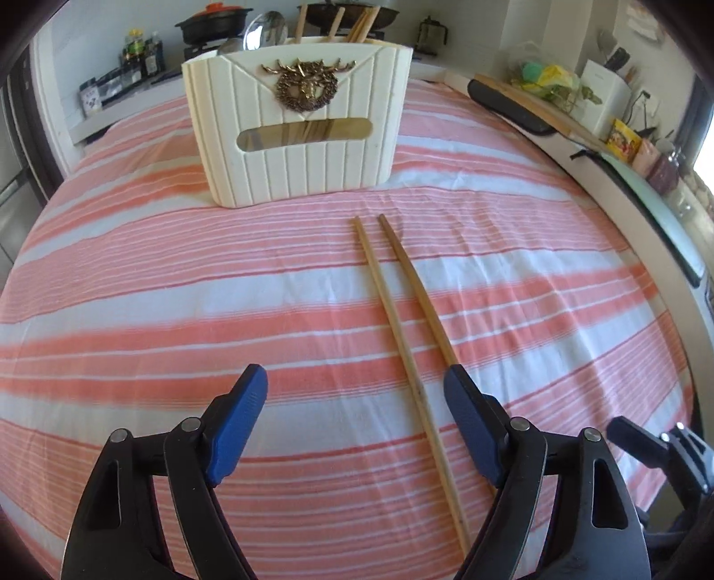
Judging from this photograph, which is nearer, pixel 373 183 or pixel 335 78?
pixel 335 78

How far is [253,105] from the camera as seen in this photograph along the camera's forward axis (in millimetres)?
136

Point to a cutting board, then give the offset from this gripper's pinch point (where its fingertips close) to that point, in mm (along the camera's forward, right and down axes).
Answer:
(540,106), offset (215, 359, -399)

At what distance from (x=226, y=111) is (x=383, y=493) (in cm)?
23.2

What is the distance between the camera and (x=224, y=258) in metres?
0.172

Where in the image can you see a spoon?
[263,29]

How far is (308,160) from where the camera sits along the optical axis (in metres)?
0.187

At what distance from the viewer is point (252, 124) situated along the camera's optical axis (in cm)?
14.8

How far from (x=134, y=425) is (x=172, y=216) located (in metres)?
0.170

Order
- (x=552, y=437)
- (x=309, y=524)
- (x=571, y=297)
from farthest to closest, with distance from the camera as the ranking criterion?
1. (x=571, y=297)
2. (x=309, y=524)
3. (x=552, y=437)

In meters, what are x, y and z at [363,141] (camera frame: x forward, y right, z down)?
(0.185, 0.006, -0.116)

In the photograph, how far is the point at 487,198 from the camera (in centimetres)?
23.9

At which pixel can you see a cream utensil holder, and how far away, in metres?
[296,120], 0.156 metres

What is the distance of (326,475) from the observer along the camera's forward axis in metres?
0.107

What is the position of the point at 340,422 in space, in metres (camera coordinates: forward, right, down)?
(0.123, -0.007, 0.061)

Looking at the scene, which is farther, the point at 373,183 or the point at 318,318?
the point at 373,183

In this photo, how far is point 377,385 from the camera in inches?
5.32

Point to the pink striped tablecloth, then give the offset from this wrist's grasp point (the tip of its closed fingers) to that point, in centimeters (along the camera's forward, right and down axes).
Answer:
(178,277), offset (3.0, -12.0, -4.7)

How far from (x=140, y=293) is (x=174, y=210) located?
0.285 feet

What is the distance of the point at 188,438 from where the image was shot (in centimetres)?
6.2

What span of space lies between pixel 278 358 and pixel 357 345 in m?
0.042
